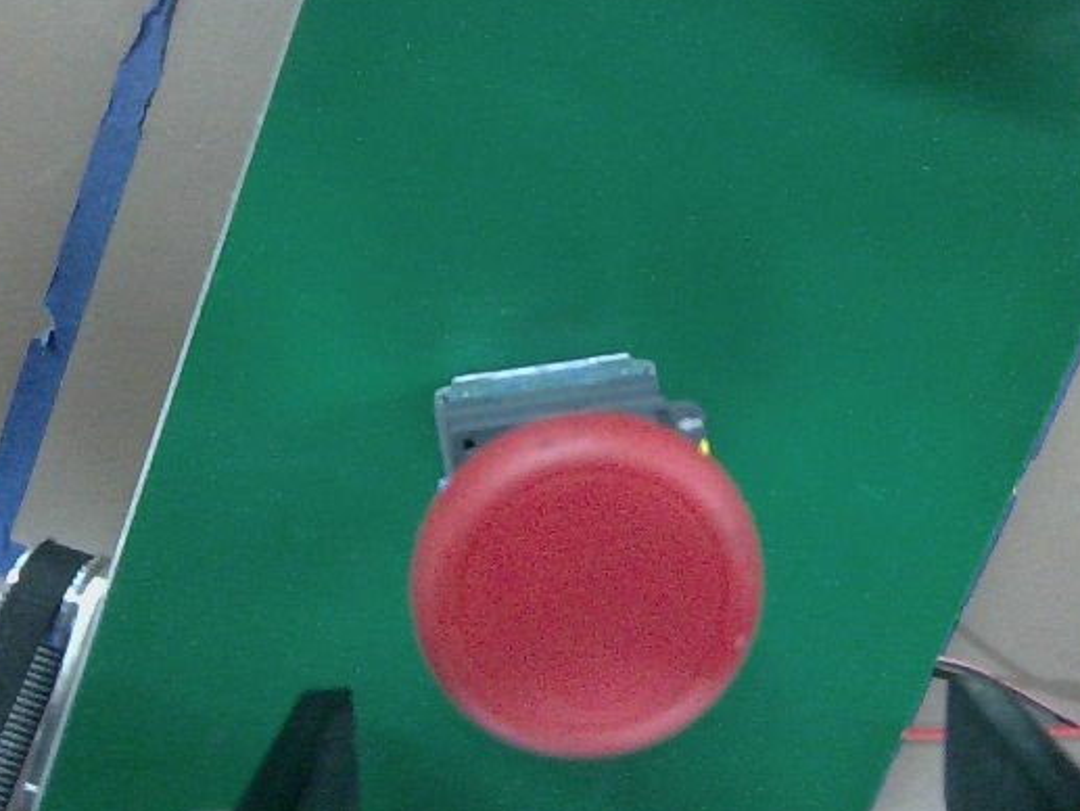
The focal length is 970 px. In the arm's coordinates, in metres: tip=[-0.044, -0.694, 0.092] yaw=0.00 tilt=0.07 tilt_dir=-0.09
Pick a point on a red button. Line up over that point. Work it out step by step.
Red button: pixel (590, 565)
Spot straight below the gripper: (629, 654)
Error right in the image ≈ -0.011 m
Error up in the image ≈ 0.034 m
Image right, in the arm's axes = (cos(yaw), sin(yaw)) = (cos(0.00), sin(0.00)) = (1.000, 0.000)
Image up, in the arm's axes = (-sin(yaw), cos(yaw)) = (0.000, 1.000)
Move = error right * image right + error up * image up = -0.011 * (1.000, 0.000) + 0.034 * (0.000, 1.000) = (-0.011, 0.034) m
Target = tip + move = (-0.044, -0.694) + (-0.011, 0.034) = (-0.055, -0.660) m
Distance to move = sqrt((-0.011)^2 + 0.034^2) = 0.036 m
Lined up before the move (within 0.02 m)? 0.036 >= 0.02, so no
